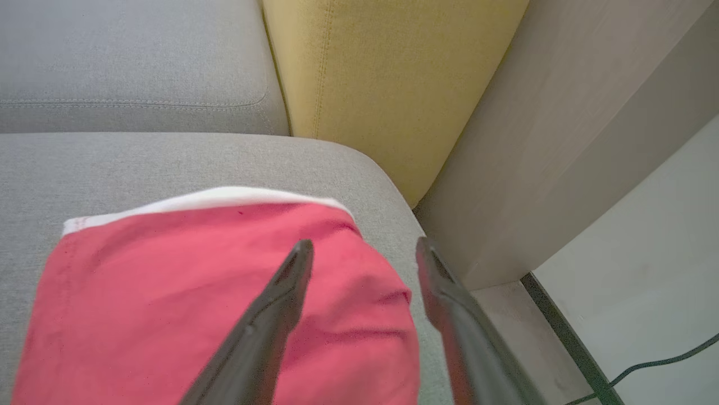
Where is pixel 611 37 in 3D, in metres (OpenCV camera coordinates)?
(0.287, -0.212, 0.297)

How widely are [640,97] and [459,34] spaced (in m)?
0.23

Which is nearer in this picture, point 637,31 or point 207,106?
point 637,31

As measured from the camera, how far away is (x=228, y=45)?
20.35 inches

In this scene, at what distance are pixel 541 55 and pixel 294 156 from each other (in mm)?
367

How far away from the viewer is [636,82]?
0.29 metres

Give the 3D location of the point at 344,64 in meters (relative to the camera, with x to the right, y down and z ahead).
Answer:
(-0.020, -0.214, 0.367)

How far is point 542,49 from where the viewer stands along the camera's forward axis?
1.214 ft

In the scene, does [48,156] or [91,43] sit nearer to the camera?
[48,156]

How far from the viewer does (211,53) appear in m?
0.47

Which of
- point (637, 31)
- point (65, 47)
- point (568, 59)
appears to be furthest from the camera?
point (65, 47)

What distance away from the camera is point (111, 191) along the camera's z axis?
215 millimetres

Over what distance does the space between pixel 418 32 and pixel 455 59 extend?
7.1cm

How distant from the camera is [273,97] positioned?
0.46m

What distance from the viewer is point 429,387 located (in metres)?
0.18

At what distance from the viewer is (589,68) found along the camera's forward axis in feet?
1.07

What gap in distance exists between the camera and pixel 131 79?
0.38m

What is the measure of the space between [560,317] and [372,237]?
0.67 m

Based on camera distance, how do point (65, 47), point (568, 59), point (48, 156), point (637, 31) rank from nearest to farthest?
point (48, 156), point (637, 31), point (568, 59), point (65, 47)

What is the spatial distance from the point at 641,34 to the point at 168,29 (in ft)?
2.29

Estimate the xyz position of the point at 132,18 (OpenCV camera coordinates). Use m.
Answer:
(-0.415, -0.376, 0.480)

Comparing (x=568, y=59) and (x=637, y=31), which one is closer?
(x=637, y=31)

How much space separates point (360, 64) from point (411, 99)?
91 millimetres
